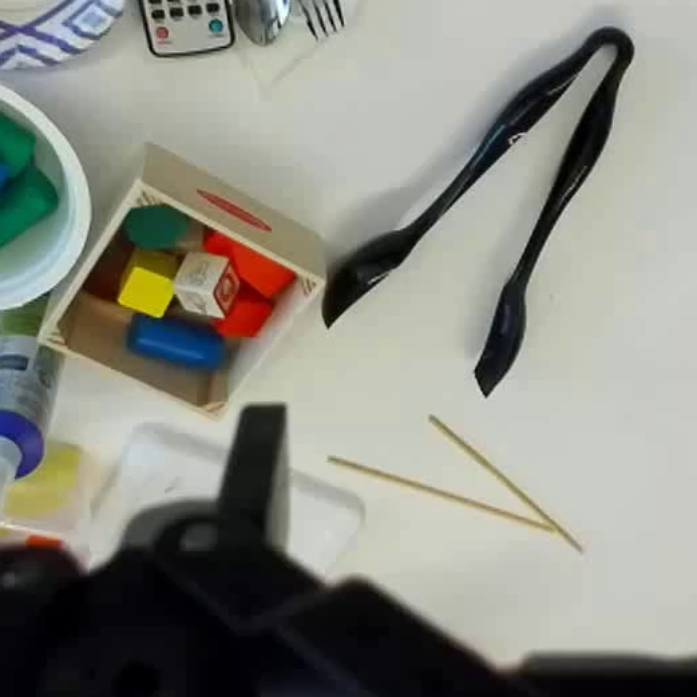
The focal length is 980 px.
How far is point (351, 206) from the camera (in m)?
0.67
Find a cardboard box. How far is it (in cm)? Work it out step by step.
Position in the image: (86, 321)
Edge pixels: (138, 380), (245, 192)
Size in pixels = √((245 - 138)² + (380 - 192)²) = 216 px
Real size ≈ 14.4 cm
Depth = focal length × real size / size in pixels = 980 × 14.4 / 216 = 65.3 cm
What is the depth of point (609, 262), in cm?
72.2
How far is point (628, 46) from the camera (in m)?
0.61
